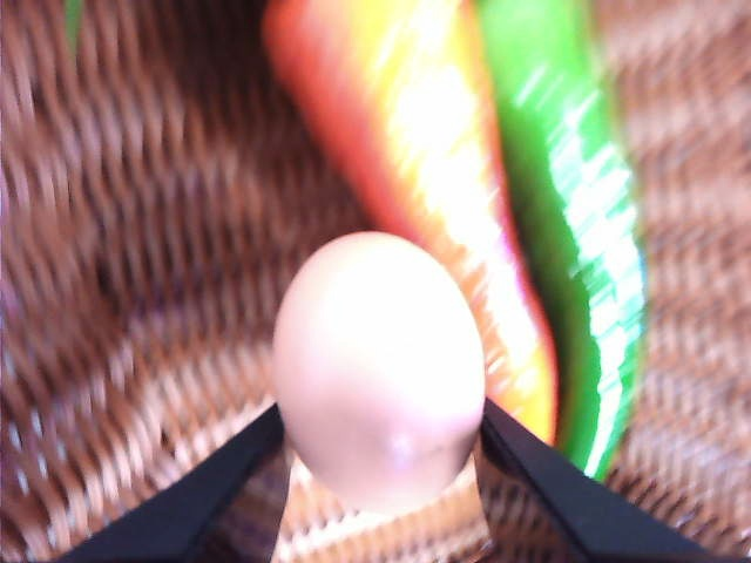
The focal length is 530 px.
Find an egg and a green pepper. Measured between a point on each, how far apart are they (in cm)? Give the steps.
Egg: pixel (379, 366), depth ≈ 8.5 cm
Green pepper: pixel (567, 167), depth ≈ 13.0 cm
Offset in the image plane ≈ 6.1 cm
Depth offset = 13.0 − 8.5 = 4.5 cm
Total distance = √(offset in the image plane² + depth offset²) = √(6.1² + 4.5²) = 7.6 cm
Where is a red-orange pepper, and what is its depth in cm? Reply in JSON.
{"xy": [387, 82], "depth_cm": 10.8}
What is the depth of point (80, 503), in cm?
13.6
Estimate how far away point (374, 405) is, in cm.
8.4
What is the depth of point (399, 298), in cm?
9.1
